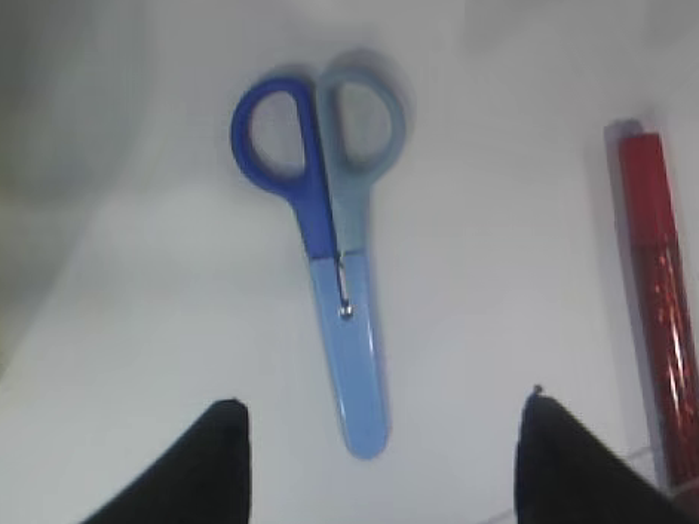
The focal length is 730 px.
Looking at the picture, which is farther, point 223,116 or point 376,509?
point 376,509

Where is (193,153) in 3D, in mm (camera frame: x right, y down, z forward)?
(-47, -33, 224)

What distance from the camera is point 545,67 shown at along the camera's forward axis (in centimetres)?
22.0

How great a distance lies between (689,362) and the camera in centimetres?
22.5

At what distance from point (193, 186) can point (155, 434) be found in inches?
3.23

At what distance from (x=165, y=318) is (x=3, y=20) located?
3.91 inches

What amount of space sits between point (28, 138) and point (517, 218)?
0.151m

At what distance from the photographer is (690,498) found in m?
0.233

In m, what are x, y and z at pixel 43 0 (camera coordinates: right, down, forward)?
(-0.089, -0.076, 0.216)

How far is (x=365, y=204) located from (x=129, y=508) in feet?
0.496

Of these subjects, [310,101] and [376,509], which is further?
[376,509]

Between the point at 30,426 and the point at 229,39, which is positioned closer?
the point at 229,39

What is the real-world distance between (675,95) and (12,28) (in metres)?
0.199

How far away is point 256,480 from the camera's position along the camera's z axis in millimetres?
244

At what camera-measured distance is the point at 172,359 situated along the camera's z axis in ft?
0.775

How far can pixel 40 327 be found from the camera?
0.234 meters

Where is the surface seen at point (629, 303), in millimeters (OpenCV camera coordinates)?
(90, 13, 233)

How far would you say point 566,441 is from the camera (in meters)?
0.099

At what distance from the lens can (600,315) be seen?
0.234 m

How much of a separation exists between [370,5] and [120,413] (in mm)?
150

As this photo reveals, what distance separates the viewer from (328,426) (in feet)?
0.790
